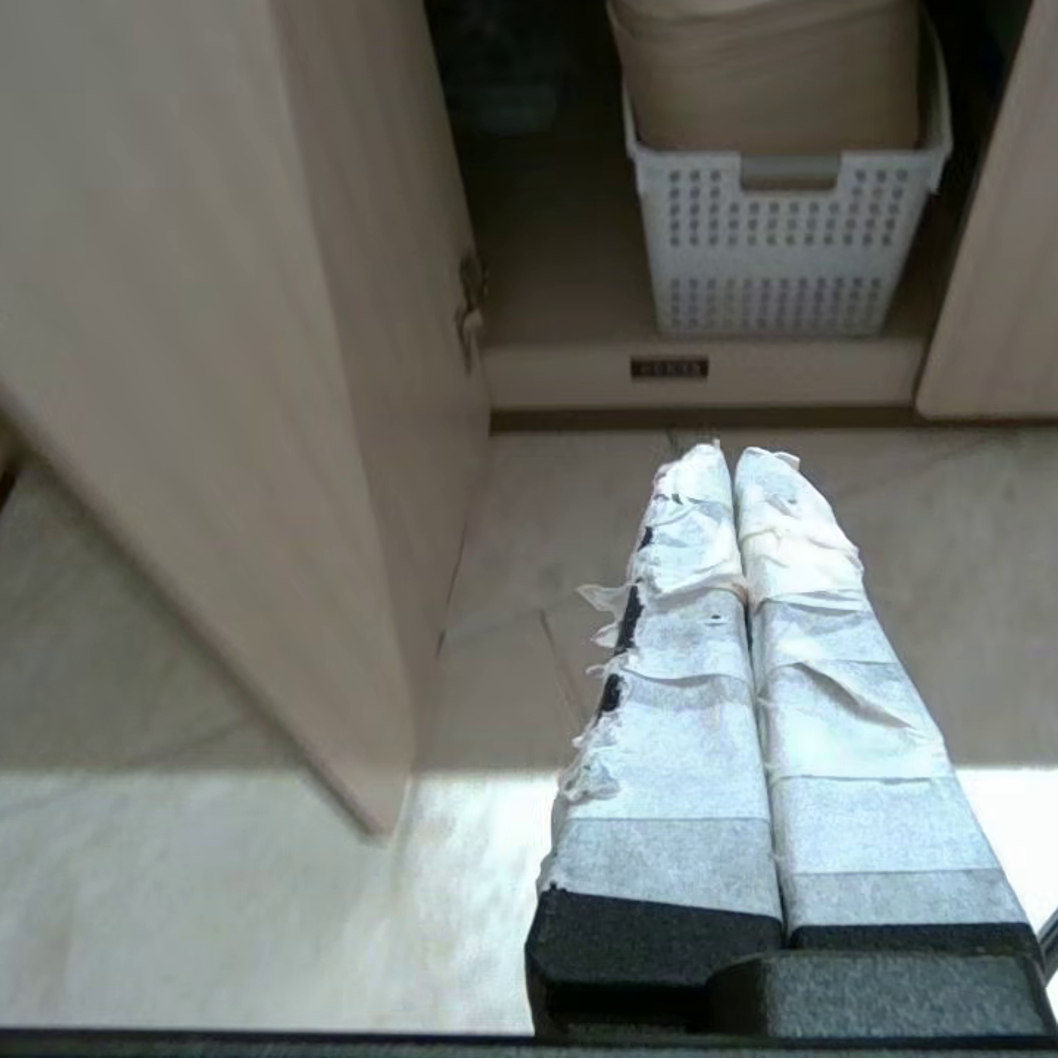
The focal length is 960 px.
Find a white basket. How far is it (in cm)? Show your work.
Location: (776, 262)
Endpoints: (645, 226), (936, 185)
Size in pixels = √((936 − 645)² + (226 − 185)²) = 294 px
Actual size ≈ 24.3 cm
Distance from the camera = focal length × actual size ÷ size in pixels = 960 × 24.3 ÷ 294 = 79.3 cm
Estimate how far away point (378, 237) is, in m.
0.617
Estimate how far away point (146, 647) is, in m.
0.843
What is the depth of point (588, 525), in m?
0.907
